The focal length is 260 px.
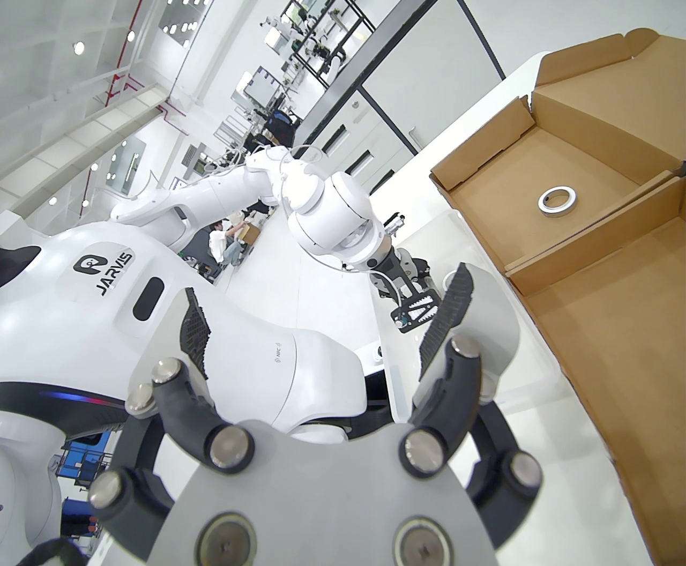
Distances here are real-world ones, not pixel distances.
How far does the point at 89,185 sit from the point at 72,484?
518.8 cm

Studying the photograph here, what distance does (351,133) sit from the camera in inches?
35.94

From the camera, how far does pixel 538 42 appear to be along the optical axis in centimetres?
153.7

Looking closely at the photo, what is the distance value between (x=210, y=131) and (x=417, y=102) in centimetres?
589.8

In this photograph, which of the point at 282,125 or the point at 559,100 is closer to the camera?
the point at 559,100

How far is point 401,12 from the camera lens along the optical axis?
0.792 metres

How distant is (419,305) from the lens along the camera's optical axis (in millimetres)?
345

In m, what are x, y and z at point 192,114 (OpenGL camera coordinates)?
(-2.826, 3.320, -5.244)

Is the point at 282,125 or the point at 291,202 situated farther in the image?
the point at 282,125

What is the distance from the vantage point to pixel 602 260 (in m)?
0.311

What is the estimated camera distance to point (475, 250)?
465 mm

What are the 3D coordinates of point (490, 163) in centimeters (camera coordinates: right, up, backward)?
(34.1, 23.4, -52.3)

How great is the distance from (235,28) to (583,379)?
238.24 inches

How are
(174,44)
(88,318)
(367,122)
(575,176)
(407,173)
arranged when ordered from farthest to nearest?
(174,44)
(367,122)
(407,173)
(575,176)
(88,318)

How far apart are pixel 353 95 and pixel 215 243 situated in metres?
3.802

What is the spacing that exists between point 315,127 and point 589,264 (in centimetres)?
88.3

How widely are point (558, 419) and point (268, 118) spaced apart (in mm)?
3988

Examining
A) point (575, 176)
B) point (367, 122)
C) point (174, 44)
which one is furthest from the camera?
point (174, 44)

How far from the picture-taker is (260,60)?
4.372 meters

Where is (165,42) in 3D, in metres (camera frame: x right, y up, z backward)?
(-3.024, 4.345, -4.541)

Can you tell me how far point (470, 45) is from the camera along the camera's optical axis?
0.748 metres

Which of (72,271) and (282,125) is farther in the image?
(282,125)

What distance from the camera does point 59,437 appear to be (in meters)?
0.284
